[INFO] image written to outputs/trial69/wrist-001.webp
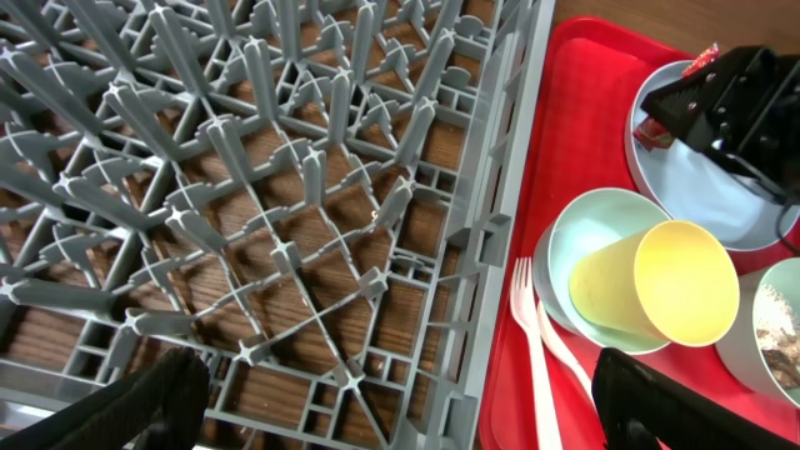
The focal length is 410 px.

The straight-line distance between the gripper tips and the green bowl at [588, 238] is 288 millimetres.
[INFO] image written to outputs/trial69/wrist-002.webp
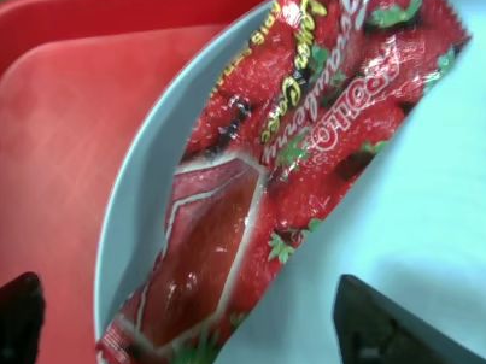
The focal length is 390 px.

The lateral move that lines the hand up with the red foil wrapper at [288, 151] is 26 millimetres right.
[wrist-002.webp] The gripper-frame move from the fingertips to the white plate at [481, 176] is 81 millimetres right, 20 millimetres up and 23 millimetres forward.
